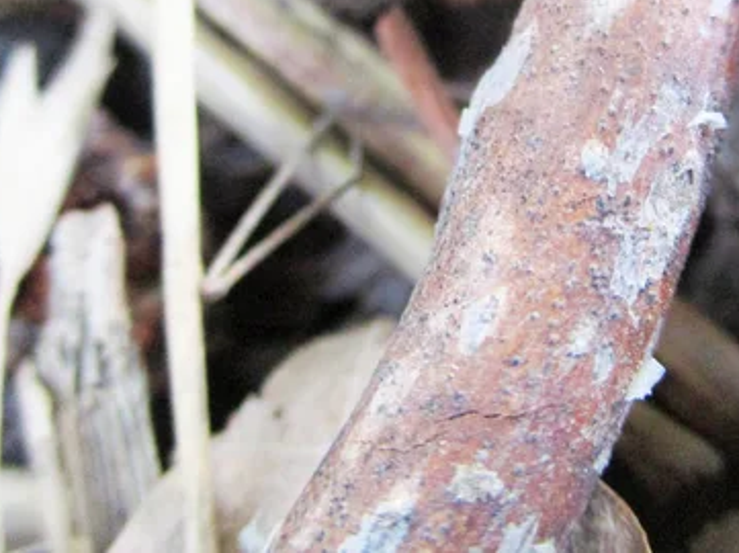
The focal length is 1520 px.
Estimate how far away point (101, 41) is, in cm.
7.7
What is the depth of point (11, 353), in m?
0.066
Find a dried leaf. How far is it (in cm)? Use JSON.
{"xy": [39, 144], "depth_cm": 7.1}
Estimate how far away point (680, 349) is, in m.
0.068
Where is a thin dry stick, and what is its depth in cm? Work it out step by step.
Pixel: (97, 377)
Opposite edges: (80, 214), (109, 545)
Size in pixels = sqrt((109 - 80)^2 + (545 - 214)^2) = 332 px
True size ≈ 1.4 cm
Distance from the camera = focal length * true size / size in pixels = 1520 * 1.4 / 332 = 6.4 cm
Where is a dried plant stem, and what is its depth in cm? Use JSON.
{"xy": [256, 214], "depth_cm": 6.9}
